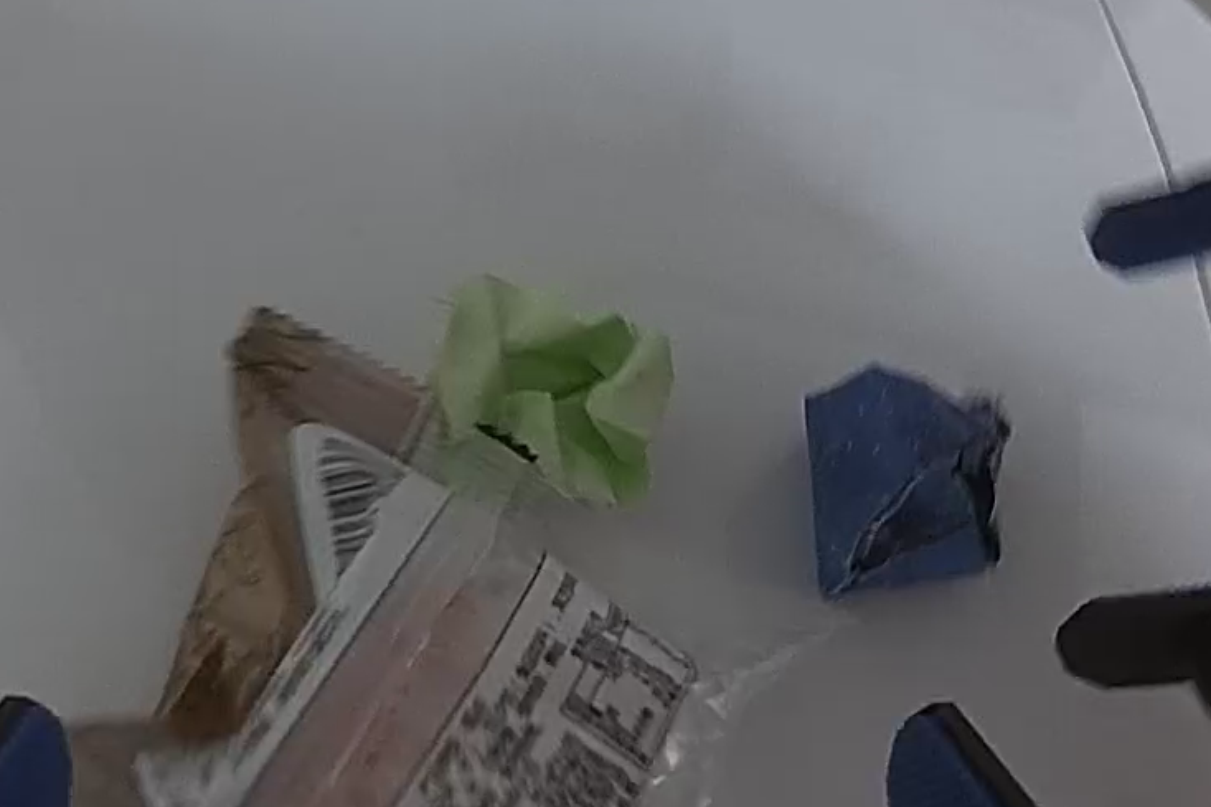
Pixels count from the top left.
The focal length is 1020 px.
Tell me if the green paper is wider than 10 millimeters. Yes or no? Yes.
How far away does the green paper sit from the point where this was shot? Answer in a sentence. I'd estimate 161 millimeters.
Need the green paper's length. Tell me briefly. About 36 millimeters.
